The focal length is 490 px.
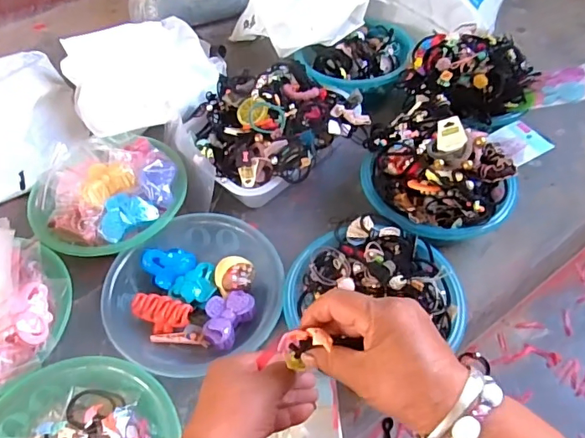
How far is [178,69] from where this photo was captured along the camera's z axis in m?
0.94

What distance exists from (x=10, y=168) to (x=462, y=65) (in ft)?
2.62

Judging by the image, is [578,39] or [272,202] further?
[578,39]

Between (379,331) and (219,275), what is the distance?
41.9 centimetres

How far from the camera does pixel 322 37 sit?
3.164ft

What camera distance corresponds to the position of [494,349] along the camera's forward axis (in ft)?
2.84

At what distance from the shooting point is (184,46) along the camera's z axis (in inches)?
38.27

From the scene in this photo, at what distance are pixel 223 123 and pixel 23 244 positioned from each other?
35.1 cm

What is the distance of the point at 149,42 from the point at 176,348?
612 mm

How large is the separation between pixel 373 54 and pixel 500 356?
0.60 metres

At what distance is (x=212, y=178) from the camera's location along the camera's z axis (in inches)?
29.71

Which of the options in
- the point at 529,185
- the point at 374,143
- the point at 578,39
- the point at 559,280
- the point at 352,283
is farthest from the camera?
the point at 578,39

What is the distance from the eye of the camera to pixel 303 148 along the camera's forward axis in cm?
75.6

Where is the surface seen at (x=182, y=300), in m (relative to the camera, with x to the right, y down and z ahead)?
(-0.153, 0.113, 0.679)

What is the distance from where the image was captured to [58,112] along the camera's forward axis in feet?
3.01

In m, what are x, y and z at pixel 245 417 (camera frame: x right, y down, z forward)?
(-0.031, 0.130, 0.320)

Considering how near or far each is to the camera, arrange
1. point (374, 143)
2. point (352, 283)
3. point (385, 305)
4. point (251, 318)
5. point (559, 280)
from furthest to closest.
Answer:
point (559, 280), point (374, 143), point (251, 318), point (352, 283), point (385, 305)

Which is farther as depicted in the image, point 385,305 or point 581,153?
point 581,153

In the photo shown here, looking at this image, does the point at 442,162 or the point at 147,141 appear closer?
the point at 442,162

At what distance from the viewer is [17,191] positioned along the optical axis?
858 mm

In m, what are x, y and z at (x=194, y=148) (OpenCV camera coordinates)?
(-0.154, -0.111, 0.770)

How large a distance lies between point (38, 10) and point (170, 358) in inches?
39.97

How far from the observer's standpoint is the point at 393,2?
1.03 meters
